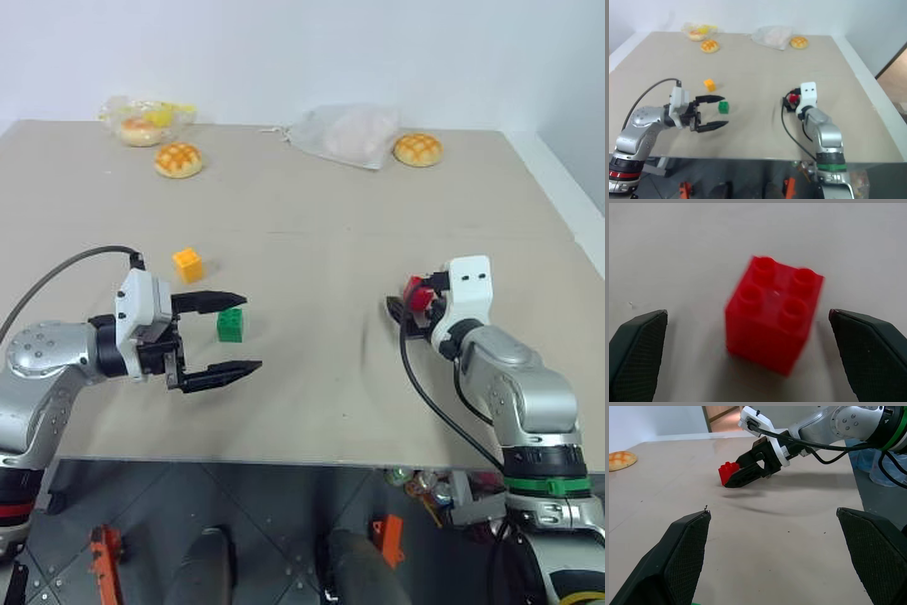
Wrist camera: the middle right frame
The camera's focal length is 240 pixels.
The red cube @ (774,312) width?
3.0 cm.
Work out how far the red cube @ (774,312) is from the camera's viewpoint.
8.4 cm.
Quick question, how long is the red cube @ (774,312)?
4.3 cm.
